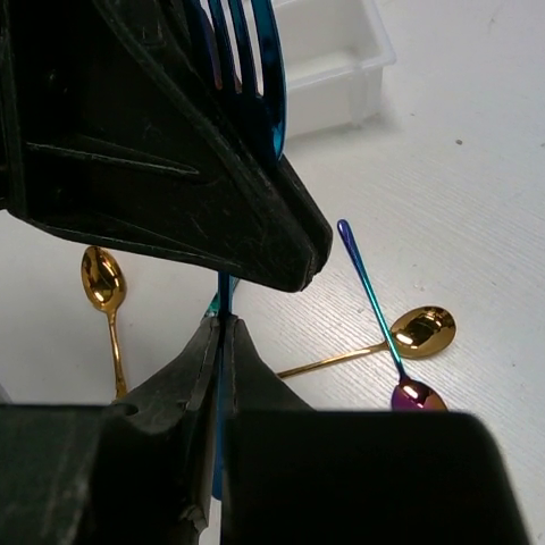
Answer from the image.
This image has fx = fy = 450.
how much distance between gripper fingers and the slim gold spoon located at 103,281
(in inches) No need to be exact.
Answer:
I estimate 13in.
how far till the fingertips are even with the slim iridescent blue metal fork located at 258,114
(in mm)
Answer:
Approximately 21mm.
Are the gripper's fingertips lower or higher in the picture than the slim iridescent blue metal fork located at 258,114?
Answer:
In the picture, the gripper's fingertips appear lower than the slim iridescent blue metal fork located at 258,114.
